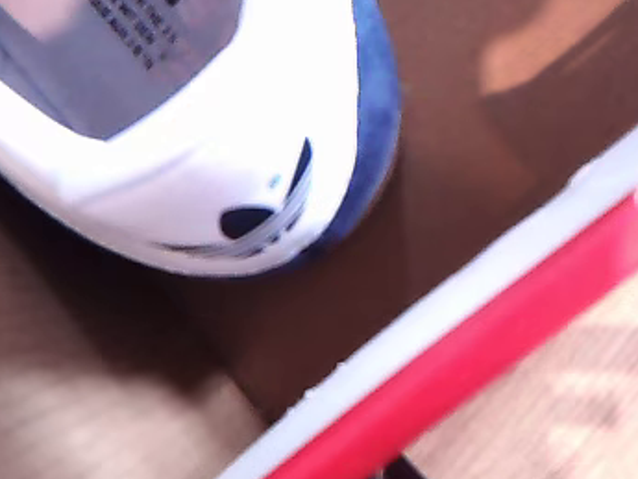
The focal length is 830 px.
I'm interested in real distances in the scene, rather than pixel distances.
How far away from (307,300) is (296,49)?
0.093m

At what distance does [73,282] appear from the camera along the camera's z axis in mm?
168

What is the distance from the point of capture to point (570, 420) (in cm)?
19.8

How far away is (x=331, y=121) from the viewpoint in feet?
0.441

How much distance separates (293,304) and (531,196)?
6.3 centimetres

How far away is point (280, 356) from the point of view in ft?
0.675

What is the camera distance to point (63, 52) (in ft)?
0.632

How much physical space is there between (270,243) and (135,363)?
4.6 cm

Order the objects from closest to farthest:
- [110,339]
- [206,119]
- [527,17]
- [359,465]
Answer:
[359,465] < [206,119] < [110,339] < [527,17]

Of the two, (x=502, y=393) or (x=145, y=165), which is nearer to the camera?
(x=145, y=165)

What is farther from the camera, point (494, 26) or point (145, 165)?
point (494, 26)

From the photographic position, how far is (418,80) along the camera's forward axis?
0.198 meters

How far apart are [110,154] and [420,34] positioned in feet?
0.322

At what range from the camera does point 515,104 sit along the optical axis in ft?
0.639

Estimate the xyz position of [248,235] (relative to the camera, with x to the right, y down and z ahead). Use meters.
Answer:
(-0.011, -0.001, 0.133)

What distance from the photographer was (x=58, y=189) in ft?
0.415

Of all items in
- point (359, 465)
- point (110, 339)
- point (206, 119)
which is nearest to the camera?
point (359, 465)

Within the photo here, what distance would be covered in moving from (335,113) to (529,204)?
0.076m

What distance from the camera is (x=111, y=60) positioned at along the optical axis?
0.628ft

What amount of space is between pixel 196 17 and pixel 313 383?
89 mm

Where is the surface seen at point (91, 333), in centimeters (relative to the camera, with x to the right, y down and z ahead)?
(-4.2, 1.8, 15.8)

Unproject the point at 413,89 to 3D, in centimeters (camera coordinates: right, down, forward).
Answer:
(2.2, -3.5, 19.8)

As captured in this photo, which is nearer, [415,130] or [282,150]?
[282,150]
